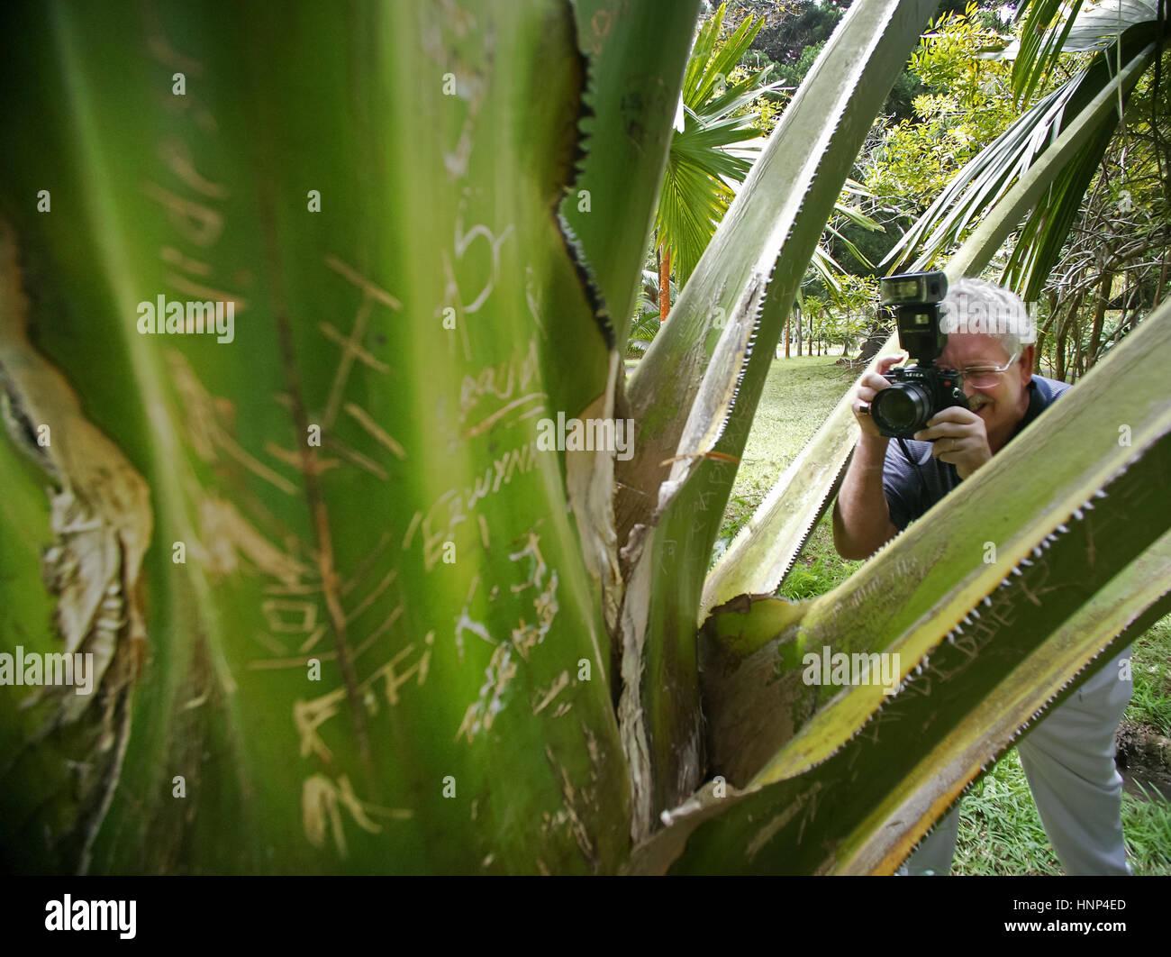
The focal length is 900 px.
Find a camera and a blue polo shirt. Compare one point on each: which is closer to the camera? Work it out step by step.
Camera: at (924, 350), depth ≈ 154.7 cm
Blue polo shirt: at (943, 471), depth ≈ 189.7 cm
Depths: 154.7 < 189.7
Closer: camera
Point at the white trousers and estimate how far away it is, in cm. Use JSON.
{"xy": [1064, 784], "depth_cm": 181.7}
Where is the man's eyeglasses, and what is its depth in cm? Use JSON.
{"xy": [986, 373], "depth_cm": 170.8}
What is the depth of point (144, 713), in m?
0.83
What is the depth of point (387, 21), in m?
0.78
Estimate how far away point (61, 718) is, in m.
0.82
